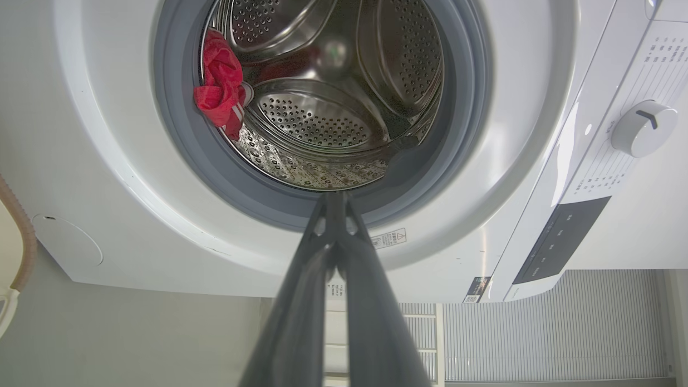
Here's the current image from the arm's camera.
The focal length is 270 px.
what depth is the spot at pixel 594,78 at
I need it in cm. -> 24.8 centimetres.
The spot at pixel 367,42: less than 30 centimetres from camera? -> Nope.
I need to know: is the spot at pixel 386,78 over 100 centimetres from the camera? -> Nope.
